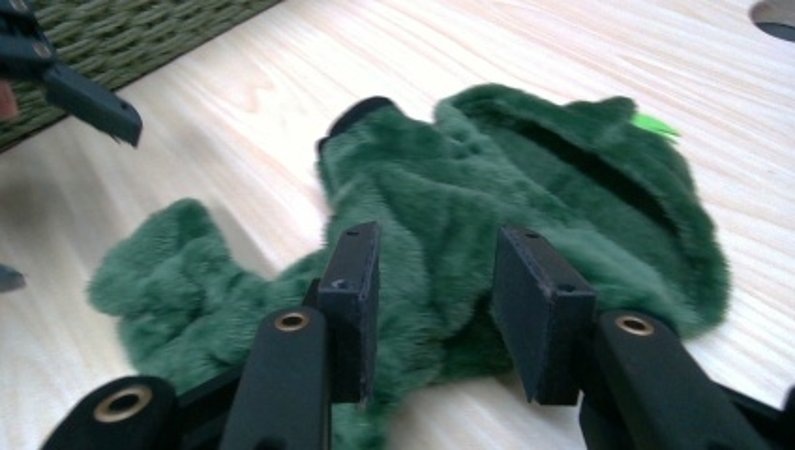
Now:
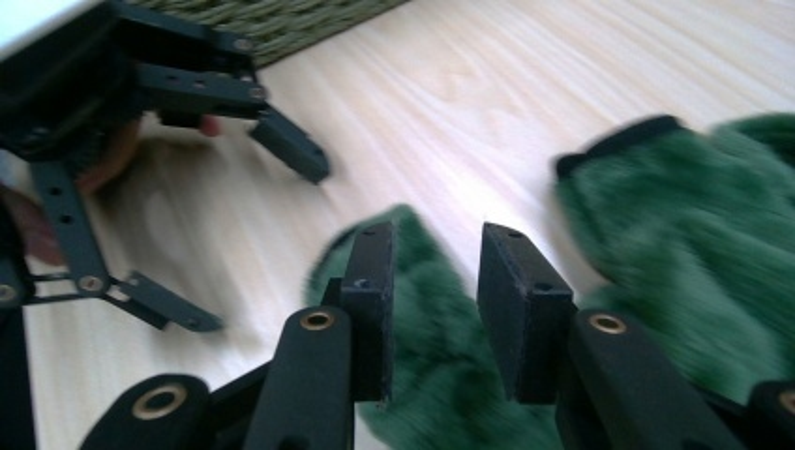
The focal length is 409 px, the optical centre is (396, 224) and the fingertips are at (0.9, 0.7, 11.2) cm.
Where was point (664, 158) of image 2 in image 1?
[373, 129]
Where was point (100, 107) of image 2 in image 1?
out of view
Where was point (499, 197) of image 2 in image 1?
[287, 184]
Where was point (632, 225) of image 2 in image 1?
[346, 182]
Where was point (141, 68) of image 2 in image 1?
out of view
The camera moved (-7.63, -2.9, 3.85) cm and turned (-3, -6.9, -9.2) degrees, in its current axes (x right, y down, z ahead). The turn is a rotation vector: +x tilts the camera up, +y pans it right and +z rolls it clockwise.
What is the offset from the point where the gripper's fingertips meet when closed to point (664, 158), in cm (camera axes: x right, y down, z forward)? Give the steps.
In image 1: (373, 129)
Lens distortion: small
Without the rotation = (373, 129) rotated by (3, 6.9, 9.2) degrees = (440, 107)
Parallax in x = 440 - 664 = -224 px
Pixels from centre = 440 - 396 = 44 px
Depth = (focal length * move right - pixels from centre * move ahead) / parallax = (409 * (-7.63) - 44 * 3.85) / (-224) = (-3120.67 - 169.4) / (-224) = -3290.07 / (-224) = 14.7 cm
Right of the camera = (x - centre x) * depth / focal length = (664 - 396) * 14.7 / 409 = 9.6 cm
Down from the camera = (y - centre y) * depth / focal length = (158 - 224) * 14.7 / 409 = -2.4 cm
Offset = (right, down, depth) - fingertips = (9.6, -2.4, 14.7) - (0.9, 0.7, 11.2) = (8.7, -3.1, 3.5) cm
Between the fingers? no
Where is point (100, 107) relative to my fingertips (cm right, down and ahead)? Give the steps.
In image 1: out of view, so can't triangulate
Depth by eye ≈ 15.2 cm
Right of the camera = (x - centre x) * depth / focal length = (100 - 396) * 15.2 / 409 = -11.0 cm
Down from the camera = (y - centre y) * depth / focal length = (107 - 224) * 15.2 / 409 = -4.3 cm
Offset = (right, down, depth) - fingertips = (-11.0, -4.3, 15.2) - (0.9, 0.7, 11.2) = (-11.9, -5.0, 4.0) cm
Between the fingers? no
